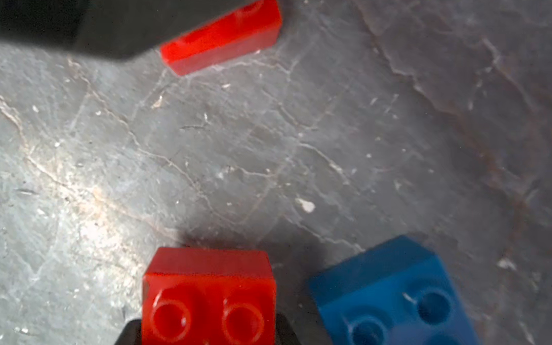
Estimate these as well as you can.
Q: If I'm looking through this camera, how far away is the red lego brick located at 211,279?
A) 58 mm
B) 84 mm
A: B) 84 mm
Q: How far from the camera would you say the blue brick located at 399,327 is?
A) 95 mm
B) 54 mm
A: A) 95 mm
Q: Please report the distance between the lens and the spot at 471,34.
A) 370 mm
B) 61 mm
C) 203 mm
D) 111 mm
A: D) 111 mm
